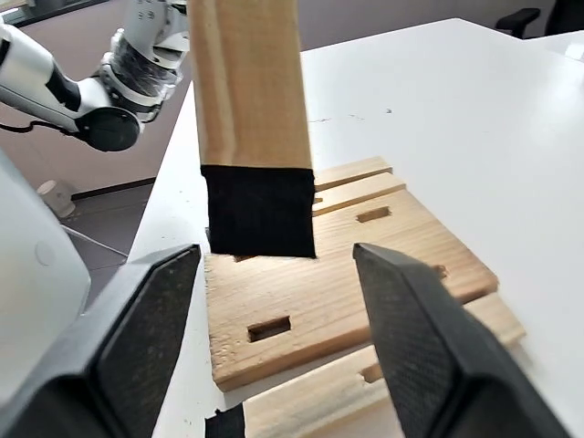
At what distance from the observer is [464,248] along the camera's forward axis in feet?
0.777

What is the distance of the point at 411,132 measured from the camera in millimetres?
414

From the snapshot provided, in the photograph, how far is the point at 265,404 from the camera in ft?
0.609

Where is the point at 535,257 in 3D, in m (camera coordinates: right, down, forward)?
(0.221, 0.020, 0.246)

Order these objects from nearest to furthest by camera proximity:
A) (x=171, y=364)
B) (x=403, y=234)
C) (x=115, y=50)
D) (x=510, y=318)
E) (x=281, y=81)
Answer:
(x=171, y=364)
(x=281, y=81)
(x=510, y=318)
(x=403, y=234)
(x=115, y=50)

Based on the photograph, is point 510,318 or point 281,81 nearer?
point 281,81

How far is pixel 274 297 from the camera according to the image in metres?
0.240

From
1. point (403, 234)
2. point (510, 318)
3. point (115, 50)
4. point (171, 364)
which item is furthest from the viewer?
point (115, 50)

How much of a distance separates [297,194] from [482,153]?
0.355 meters

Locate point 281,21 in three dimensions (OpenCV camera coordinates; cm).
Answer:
(-0.2, -8.2, 10.6)

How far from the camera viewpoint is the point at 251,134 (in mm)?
108

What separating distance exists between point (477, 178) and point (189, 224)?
35.7cm

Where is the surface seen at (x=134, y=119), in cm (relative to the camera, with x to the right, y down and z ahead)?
(-20.0, -15.1, 36.5)

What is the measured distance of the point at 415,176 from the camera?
1.141 ft

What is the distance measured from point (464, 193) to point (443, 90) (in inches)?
10.71

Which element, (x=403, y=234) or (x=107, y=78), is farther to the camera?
(x=107, y=78)

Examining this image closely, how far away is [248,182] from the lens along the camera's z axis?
11.0 cm

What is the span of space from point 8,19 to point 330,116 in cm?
136.2

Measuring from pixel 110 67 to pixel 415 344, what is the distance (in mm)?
439

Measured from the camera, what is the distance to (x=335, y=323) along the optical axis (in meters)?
0.213

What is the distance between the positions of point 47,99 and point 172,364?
37.9 cm

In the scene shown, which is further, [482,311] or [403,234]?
[403,234]

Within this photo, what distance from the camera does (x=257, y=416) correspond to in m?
0.182
